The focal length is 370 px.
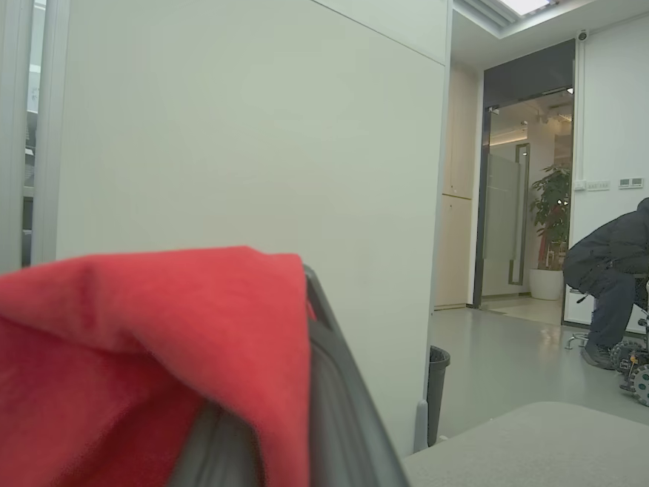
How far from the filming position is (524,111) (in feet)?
13.982

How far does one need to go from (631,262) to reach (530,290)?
220.9 centimetres

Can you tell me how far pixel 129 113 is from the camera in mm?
588

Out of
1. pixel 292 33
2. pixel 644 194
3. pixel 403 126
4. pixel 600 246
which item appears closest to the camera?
pixel 292 33

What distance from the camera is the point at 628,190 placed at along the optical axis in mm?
3221

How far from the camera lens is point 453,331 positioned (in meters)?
3.226

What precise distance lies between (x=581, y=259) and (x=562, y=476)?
7.843 ft

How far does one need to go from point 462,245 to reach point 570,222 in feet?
3.246

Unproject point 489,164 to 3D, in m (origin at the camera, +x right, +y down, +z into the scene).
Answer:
(1.800, -0.872, 4.263)

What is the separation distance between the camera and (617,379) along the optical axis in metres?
2.331

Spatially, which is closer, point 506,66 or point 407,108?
point 407,108

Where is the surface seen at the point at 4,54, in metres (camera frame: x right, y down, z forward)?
(-0.476, -0.285, 0.467)

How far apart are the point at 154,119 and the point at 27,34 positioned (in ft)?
0.727

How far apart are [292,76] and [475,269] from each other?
393.2cm

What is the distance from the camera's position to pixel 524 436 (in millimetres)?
665

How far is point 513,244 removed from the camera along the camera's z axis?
4.588 metres

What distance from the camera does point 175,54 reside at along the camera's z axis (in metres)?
0.633

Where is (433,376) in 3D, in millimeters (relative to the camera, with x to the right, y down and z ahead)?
(351, 433, 1233)

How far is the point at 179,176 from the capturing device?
64.7 cm

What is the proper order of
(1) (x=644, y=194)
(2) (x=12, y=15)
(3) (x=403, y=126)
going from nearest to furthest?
(2) (x=12, y=15), (3) (x=403, y=126), (1) (x=644, y=194)

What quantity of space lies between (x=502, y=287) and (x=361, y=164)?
13.560 ft

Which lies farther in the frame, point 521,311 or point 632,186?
point 521,311

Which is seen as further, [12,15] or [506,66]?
[506,66]
